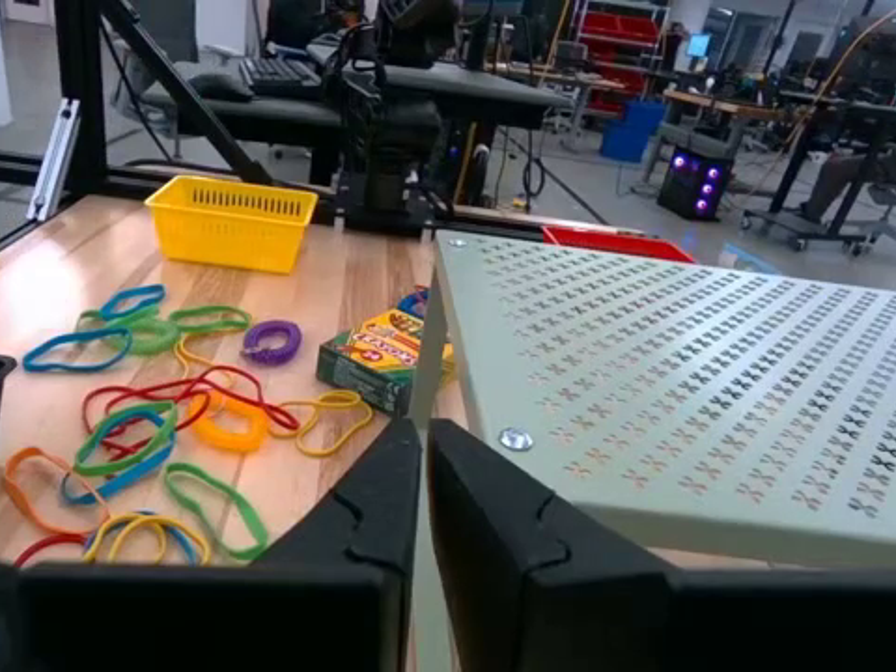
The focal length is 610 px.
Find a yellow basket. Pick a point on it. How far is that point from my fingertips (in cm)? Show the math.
Where the fingertips would meet: at (423, 443), depth ≈ 10.9 cm
Yellow basket: at (228, 223), depth ≈ 56.4 cm
Ahead = object depth - fingertip depth = 56.4 - 10.9 = 45.5 cm
Right of the fingertips ≈ -13.7 cm
Down from the fingertips ≈ -12.8 cm
Distance = √(ahead² + right² + down²) = √(45.5² + (-13.7)² + (-12.8)²) = 49.2 cm
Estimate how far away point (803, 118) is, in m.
4.12
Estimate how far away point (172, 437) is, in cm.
35.6
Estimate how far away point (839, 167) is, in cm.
414.8
